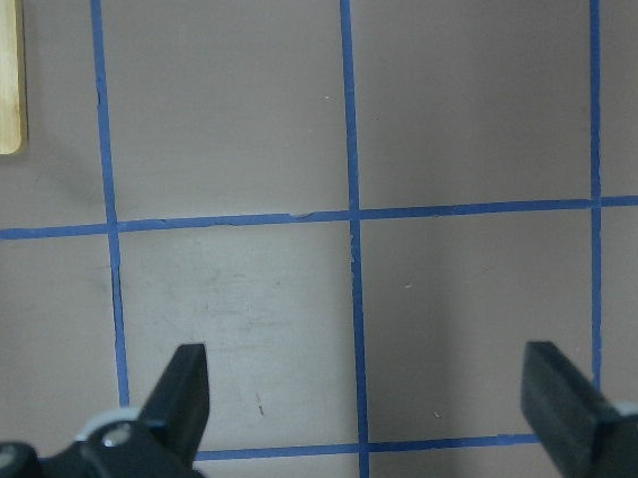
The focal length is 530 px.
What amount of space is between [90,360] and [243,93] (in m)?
0.309

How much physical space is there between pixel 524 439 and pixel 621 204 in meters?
0.258

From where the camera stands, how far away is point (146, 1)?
506 mm

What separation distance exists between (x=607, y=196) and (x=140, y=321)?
1.586ft

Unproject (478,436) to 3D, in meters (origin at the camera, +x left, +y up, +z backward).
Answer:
(-0.164, -0.203, -0.542)

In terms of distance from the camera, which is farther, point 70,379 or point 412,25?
point 70,379

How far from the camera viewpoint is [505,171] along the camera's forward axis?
1.698 ft

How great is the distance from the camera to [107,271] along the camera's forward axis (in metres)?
0.530

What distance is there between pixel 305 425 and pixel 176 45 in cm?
40.1

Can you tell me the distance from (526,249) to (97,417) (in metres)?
0.467

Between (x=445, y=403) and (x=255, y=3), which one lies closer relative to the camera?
(x=255, y=3)

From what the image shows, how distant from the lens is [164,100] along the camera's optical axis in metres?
0.514

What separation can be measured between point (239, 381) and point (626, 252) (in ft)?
1.349

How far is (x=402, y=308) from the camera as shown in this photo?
20.90 inches

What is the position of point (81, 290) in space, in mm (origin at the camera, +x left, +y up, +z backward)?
(238, -52, -531)

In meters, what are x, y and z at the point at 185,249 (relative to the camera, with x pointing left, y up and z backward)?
(0.133, -0.010, -0.527)

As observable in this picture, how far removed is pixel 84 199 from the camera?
523mm

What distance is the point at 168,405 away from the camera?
0.376ft

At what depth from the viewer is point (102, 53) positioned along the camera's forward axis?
20.10 inches

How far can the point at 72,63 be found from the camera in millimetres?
512
